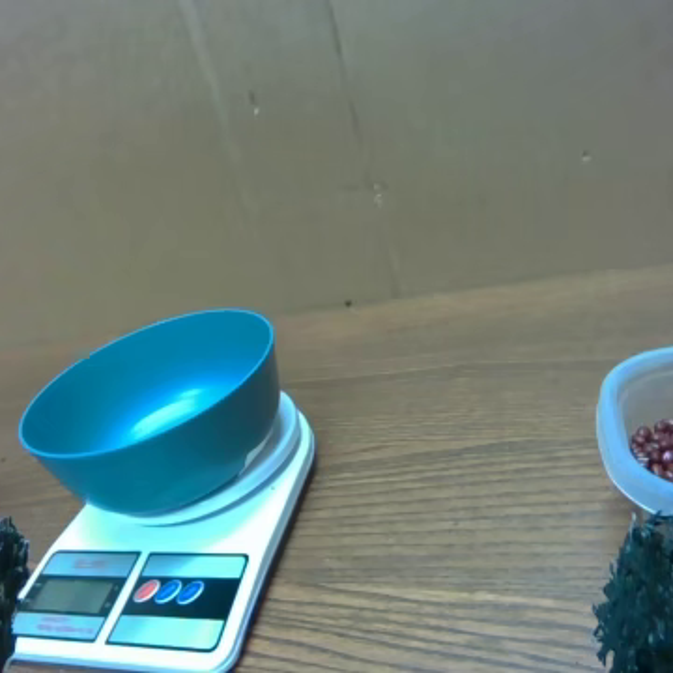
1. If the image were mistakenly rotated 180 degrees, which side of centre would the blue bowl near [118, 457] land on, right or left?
right
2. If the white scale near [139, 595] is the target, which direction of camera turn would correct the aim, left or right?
left
